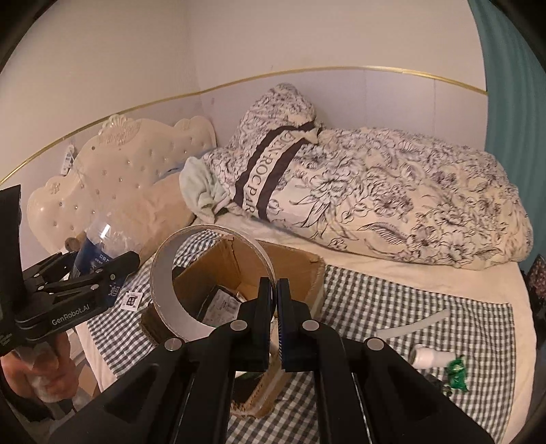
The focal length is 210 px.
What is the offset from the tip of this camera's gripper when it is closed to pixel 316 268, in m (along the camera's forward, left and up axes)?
(0.239, -0.076, -0.034)

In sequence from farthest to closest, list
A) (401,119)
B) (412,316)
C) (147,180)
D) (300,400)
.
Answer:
(147,180)
(401,119)
(412,316)
(300,400)

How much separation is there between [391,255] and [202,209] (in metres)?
0.654

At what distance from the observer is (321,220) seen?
0.545 meters

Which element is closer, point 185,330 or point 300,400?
point 185,330

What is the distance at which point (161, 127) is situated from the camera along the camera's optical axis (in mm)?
1253

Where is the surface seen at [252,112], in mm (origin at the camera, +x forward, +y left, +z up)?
(842, 93, 527)

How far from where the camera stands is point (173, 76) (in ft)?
4.040

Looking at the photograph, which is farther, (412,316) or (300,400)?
(412,316)

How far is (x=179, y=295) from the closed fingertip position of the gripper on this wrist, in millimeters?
297

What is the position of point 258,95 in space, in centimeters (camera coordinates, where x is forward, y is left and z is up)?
(125.3, 10.4, 92.8)

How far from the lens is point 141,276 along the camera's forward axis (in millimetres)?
546

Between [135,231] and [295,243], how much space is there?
21.18 inches

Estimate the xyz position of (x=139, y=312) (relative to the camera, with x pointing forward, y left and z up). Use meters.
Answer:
(0.447, 0.355, -0.221)

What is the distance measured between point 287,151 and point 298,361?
2.041ft

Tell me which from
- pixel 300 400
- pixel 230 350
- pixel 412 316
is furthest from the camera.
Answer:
pixel 412 316

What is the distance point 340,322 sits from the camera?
394mm

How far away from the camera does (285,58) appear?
997 millimetres

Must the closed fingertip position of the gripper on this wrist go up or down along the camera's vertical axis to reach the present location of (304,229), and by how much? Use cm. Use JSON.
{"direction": "up", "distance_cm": 3.7}

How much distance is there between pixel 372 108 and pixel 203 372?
1.252m

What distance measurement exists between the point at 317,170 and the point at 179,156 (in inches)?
48.40

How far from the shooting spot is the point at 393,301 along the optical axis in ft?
1.332

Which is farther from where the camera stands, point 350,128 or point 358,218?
point 350,128

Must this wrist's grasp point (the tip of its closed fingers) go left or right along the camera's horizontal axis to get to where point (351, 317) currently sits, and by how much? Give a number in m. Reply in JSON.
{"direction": "right", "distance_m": 0.166}

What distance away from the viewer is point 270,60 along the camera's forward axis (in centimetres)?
105.3

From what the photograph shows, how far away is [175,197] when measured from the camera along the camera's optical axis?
766 millimetres

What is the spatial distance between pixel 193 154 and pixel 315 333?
1.691 m
